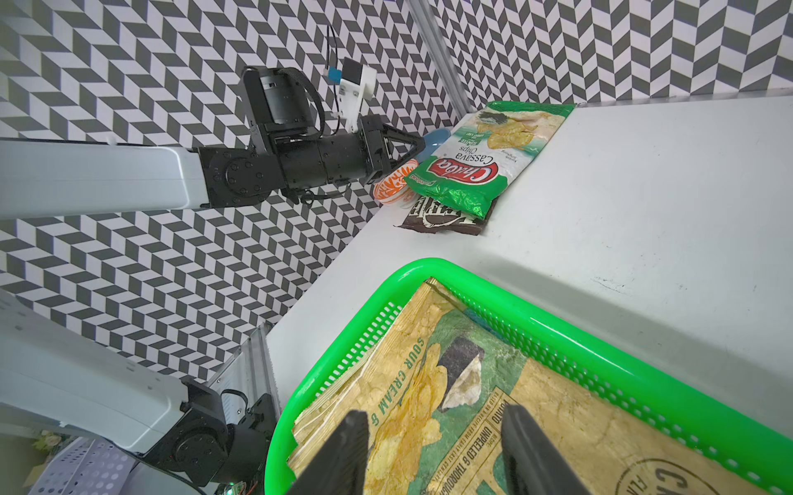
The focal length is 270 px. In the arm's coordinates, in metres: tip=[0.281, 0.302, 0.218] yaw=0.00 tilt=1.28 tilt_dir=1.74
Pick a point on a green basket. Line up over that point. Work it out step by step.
Green basket: pixel (708, 427)
Spot straight below the gripper: (541, 492)
Error right in the picture ≈ 0.104 m
Error up in the picture ≈ 0.011 m
Picture right, in the arm's axes = (cos(yaw), sin(yaw)) = (cos(0.00), sin(0.00)) = (1.000, 0.000)
Picture up, in the arm's axes = (-sin(yaw), cos(yaw)) = (0.000, 1.000)
Move = error right × picture right + error up × picture up = 0.104 × (1.000, 0.000) + 0.011 × (0.000, 1.000) = (0.104, 0.011) m
New position = tip + move = (0.281, 0.302) + (0.104, 0.011) = (0.385, 0.313) m
Distance to move = √(0.104² + 0.011²) = 0.105 m
Lined up before moving (within 0.02 m)? 0.105 ≥ 0.02, so no
